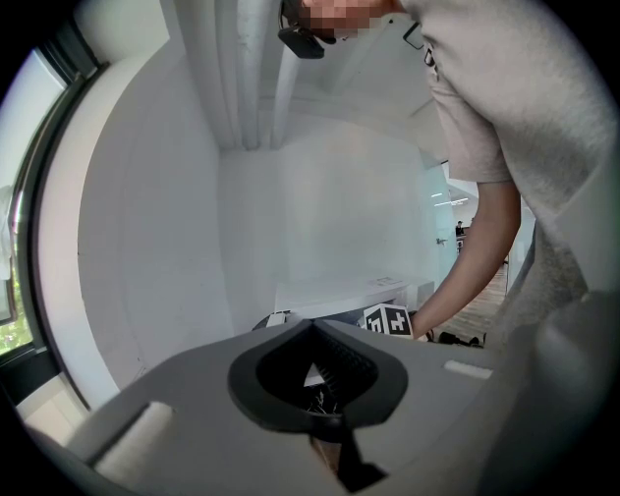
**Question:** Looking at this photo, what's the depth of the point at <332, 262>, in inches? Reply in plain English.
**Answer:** It's roughly 48.1 in from the lens.

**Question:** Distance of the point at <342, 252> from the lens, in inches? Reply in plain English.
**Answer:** Somewhere near 48.9 in.

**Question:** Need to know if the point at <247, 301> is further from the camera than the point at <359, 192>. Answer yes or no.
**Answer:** no

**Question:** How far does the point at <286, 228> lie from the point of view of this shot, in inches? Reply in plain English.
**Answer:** 44.5 in.

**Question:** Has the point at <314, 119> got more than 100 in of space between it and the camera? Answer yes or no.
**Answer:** no

